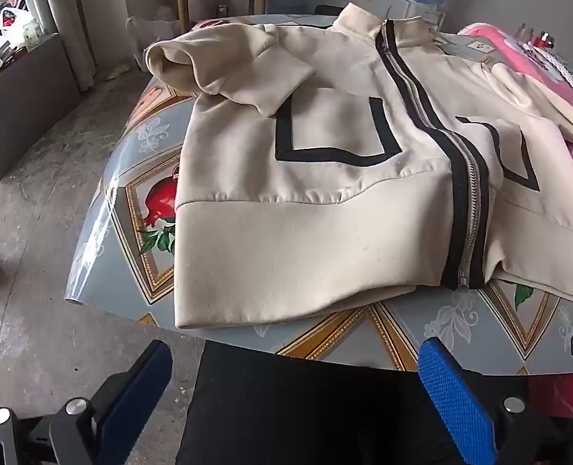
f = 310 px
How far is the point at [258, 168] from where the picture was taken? 0.260 meters
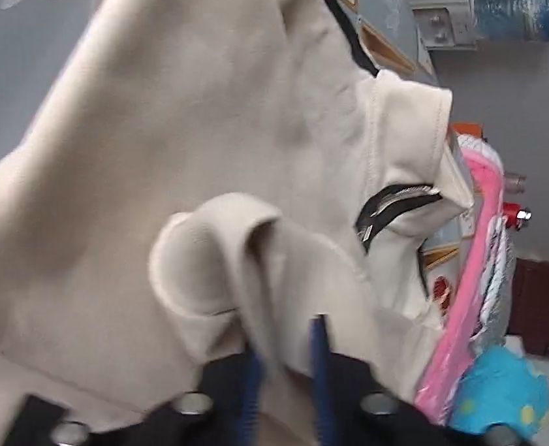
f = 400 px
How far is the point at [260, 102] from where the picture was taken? 0.183 meters
